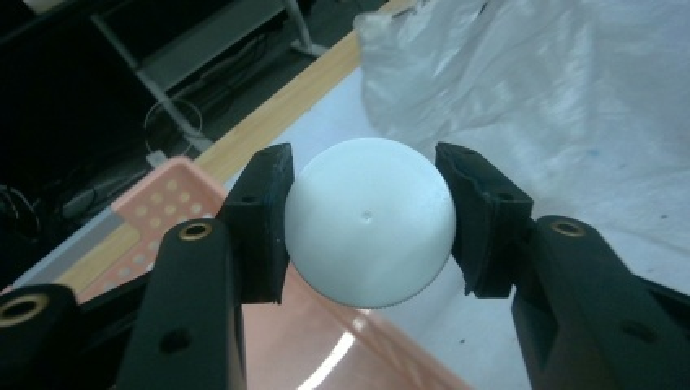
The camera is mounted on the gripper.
depth from camera for the spot at 480,320
(Unit: inches) A rough figure will do. Just the number.
Answer:
9
Tell me the distance between the spot at 46,215 and the spot at 287,205. (Unit: inches) A rough figure will do. Just the number.
Answer:
72
Work out which of the spot at 345,259 and the spot at 46,215 is closer to the camera.
Answer:
spot at 345,259
how far away is the spot at 502,124 from the camera in this shot
(Unit: inches) A rough figure will do. Just the number.
Answer:
12
Length of the straight line joining the spot at 345,259 and the spot at 48,62, in inches? A rough figure will do. Just the number.
Answer:
66
If I'm looking through this camera, how far away is the spot at 287,205, in inches? A rough figure will do. Just the number.
Answer:
4
Tell me the depth offset from the spot at 48,62 to the spot at 254,38. (Unit: inches) A rough figure will do. Just the number.
Answer:
30
